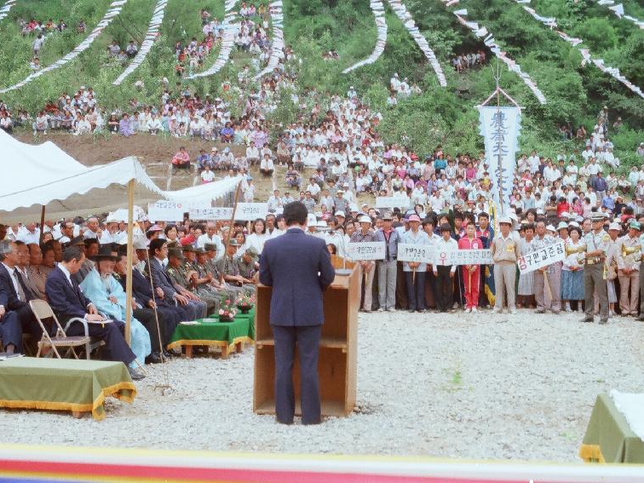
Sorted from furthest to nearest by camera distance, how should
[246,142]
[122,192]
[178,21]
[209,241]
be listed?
[178,21], [246,142], [209,241], [122,192]

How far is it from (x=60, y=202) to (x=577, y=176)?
66.1 ft

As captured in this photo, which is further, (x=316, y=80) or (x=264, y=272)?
(x=316, y=80)

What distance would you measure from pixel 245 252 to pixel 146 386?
5885mm

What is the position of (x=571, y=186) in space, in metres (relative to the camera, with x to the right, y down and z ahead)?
(7.06, -1.55, 25.35)

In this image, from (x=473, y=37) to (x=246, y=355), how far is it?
31054 mm

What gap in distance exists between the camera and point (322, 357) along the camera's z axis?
7.65m

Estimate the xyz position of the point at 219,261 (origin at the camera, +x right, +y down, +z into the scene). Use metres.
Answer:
(-1.55, 0.31, 13.59)

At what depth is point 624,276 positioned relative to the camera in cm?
1402

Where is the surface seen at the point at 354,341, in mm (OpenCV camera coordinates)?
(276, 839, 7551)

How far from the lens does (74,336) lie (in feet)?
29.0

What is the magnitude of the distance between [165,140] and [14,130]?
5470mm

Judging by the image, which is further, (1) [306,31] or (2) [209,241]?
(1) [306,31]

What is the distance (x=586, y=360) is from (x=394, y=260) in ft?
16.7

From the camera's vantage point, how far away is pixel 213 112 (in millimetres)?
31622

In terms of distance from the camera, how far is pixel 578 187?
26267 millimetres

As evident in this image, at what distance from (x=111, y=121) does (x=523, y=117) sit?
1625 centimetres

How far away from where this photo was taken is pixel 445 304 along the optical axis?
1489 cm

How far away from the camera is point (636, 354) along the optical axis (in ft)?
35.0

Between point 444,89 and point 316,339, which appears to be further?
point 444,89

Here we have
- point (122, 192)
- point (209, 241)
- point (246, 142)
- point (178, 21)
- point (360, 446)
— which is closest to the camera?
point (360, 446)

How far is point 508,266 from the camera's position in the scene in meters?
14.4

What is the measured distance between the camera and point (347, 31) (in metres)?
39.6
